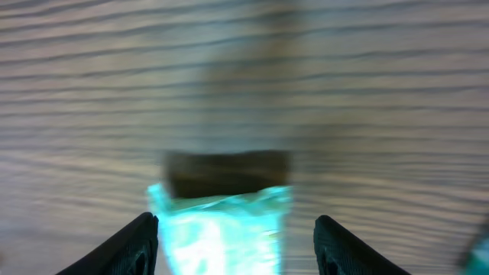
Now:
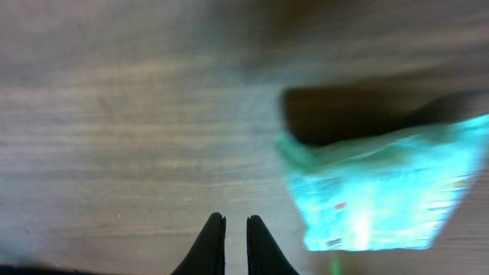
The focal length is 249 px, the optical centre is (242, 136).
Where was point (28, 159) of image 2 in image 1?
[94, 221]
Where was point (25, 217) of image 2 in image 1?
out of view
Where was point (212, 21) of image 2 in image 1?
[347, 155]
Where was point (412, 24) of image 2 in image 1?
[462, 181]
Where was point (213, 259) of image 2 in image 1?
on the gripper
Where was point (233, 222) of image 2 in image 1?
out of view
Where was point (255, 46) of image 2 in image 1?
[367, 174]
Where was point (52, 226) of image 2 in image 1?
out of view
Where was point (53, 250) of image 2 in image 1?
out of view
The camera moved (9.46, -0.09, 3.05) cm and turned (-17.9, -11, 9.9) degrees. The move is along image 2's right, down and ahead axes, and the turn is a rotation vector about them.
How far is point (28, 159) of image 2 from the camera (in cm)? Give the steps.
Same point in image 1: (94, 221)
Lens distortion: small
Corrected for the turn = (94, 221) rotated by (17.9, 11, -9.9) degrees = (167, 154)
Shift in x = 167 − 28 = 139 px
Pixels from centre = 167 − 242 = -75 px
Depth = (focal length × move right − pixels from centre × move ahead) / shift = (249 × 9.46 − (-75) × 3.05) / 139 = (2355.54 − (-228.75)) / 139 = 2584.29 / 139 = 18.6 cm
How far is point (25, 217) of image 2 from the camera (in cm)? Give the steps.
Same point in image 1: out of view, so can't triangulate
Estimated depth ≈ 27.3 cm
